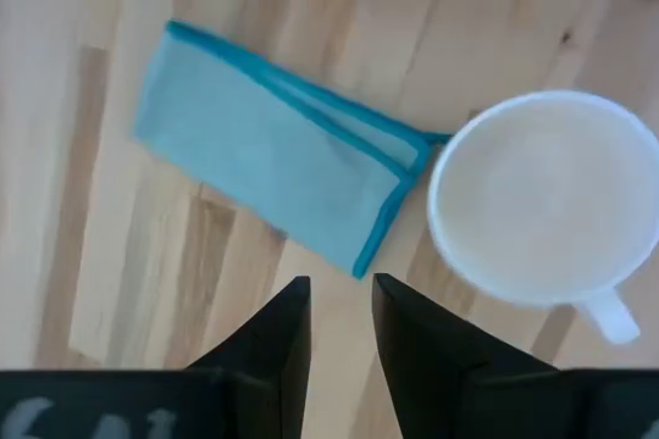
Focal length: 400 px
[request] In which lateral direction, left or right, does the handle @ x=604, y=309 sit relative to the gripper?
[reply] right
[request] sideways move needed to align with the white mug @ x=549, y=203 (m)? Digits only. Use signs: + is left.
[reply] -0.135
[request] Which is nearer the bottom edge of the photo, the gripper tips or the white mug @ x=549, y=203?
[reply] the gripper tips
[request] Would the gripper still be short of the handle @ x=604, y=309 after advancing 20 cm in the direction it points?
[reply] no
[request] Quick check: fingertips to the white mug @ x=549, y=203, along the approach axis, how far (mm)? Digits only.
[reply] 126
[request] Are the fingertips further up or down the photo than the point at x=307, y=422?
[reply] up
